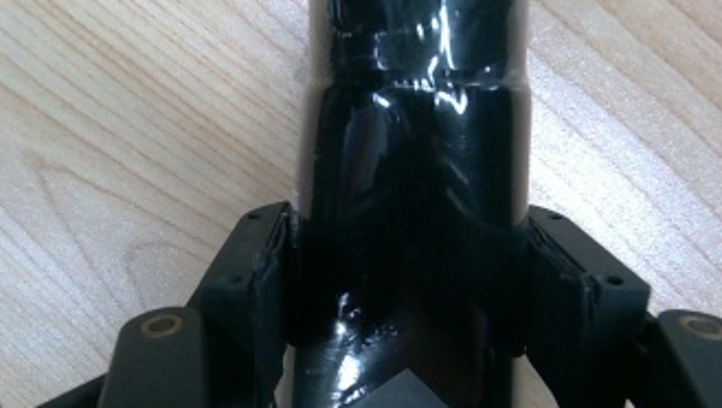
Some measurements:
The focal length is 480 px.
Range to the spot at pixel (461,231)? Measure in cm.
About 7.7 cm.
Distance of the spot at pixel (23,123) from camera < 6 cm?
No.
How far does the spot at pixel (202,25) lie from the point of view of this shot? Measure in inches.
About 4.2 in.
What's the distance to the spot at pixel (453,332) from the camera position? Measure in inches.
About 3.1 in.
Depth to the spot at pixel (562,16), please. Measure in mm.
About 106 mm.
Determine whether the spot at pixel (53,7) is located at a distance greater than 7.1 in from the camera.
No.
